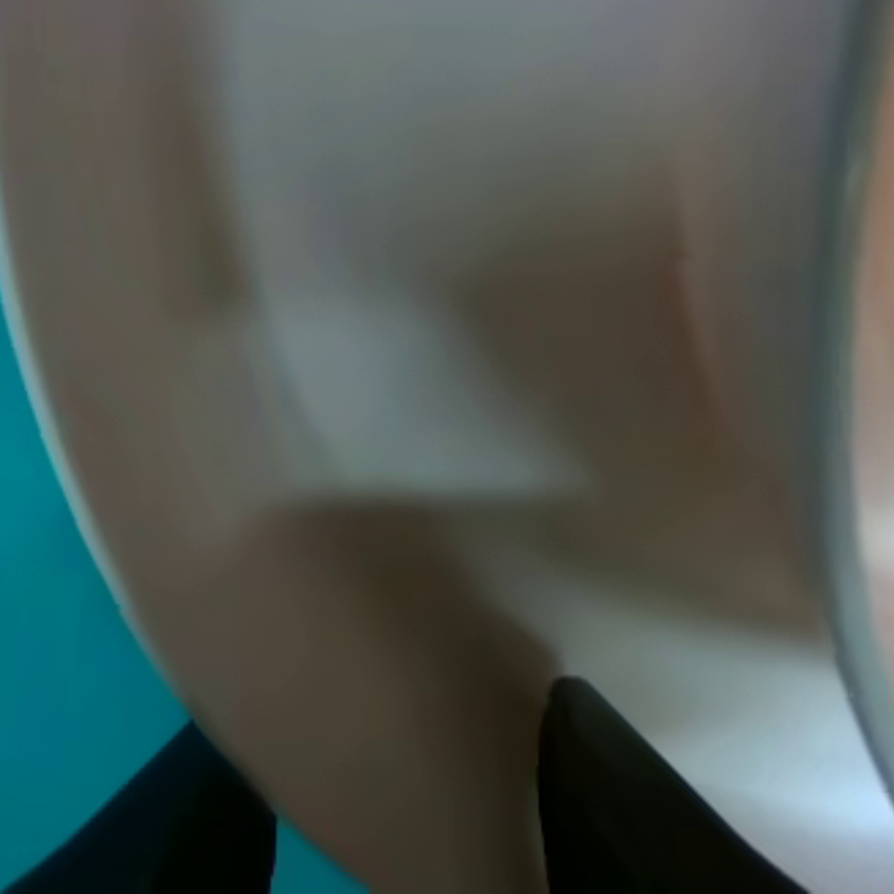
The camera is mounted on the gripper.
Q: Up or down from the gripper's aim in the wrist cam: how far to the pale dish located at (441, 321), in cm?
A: up 4.1
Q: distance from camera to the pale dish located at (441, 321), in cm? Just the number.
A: 8.8
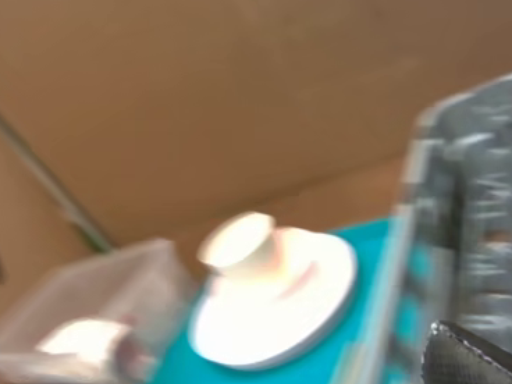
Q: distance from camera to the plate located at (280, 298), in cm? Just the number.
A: 42.0
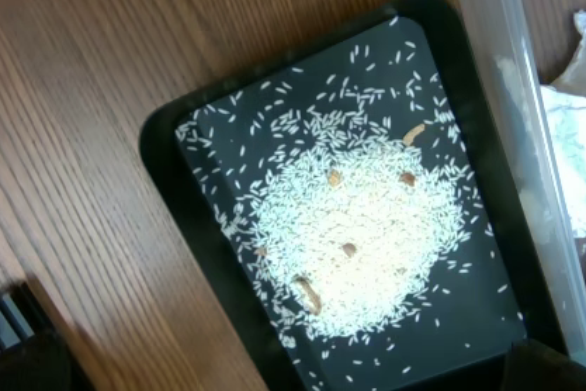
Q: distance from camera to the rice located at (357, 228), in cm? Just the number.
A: 30.6
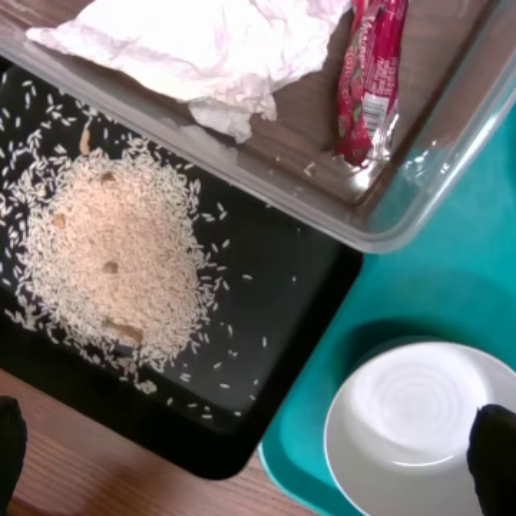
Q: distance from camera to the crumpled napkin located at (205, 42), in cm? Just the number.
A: 24.1
